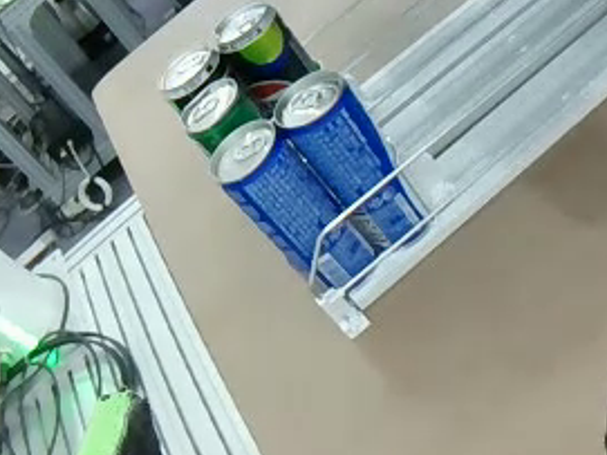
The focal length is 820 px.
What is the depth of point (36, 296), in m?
0.963
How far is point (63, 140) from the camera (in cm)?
285.1
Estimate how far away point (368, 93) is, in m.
0.729
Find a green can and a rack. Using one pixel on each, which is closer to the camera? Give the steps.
Green can: pixel (222, 106), depth ≈ 55.6 cm
Rack: pixel (511, 50), depth ≈ 67.8 cm
Depths: 55.6 < 67.8
Answer: green can
